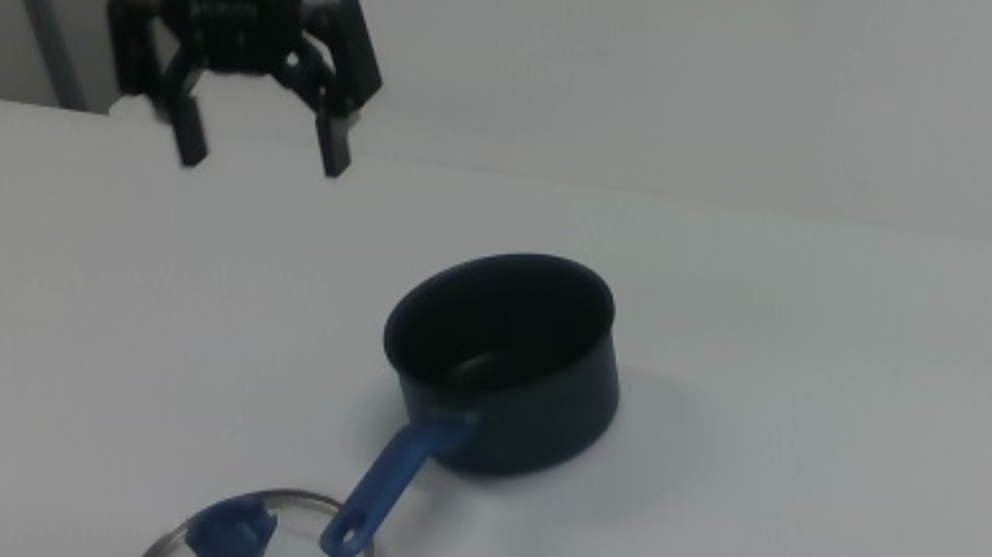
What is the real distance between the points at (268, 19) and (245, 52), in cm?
2.2
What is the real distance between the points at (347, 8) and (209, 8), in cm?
7.6
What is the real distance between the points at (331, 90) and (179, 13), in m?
0.092
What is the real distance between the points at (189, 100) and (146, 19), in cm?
5.5
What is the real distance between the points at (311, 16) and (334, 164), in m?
0.086
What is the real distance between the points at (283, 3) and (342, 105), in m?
0.063
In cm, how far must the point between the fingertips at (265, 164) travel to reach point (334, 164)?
5.1
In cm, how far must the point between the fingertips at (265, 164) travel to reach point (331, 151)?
5.3
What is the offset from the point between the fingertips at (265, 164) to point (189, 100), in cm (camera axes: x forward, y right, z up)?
-0.1, -4.4, 3.7
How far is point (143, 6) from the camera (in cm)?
85.1
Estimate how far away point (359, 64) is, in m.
0.844
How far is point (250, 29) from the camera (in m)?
0.826
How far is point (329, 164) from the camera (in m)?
0.861
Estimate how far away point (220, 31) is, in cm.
83.7
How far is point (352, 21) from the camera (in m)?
0.827
